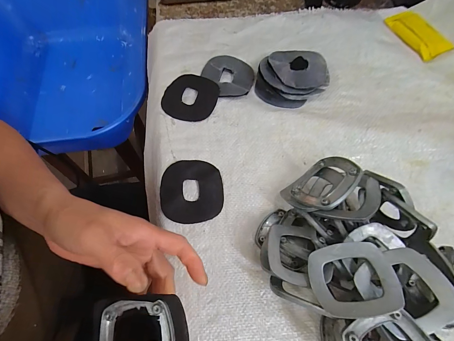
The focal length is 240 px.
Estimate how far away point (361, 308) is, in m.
0.196
